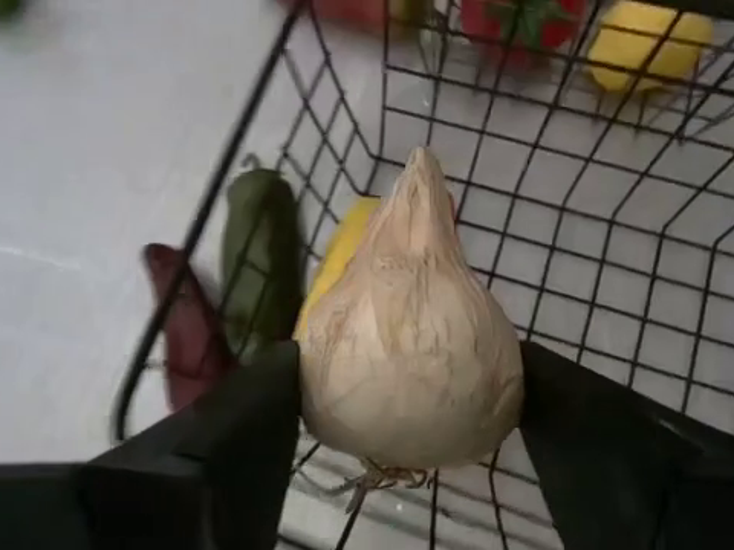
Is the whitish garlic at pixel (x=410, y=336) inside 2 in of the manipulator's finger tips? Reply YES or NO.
YES.

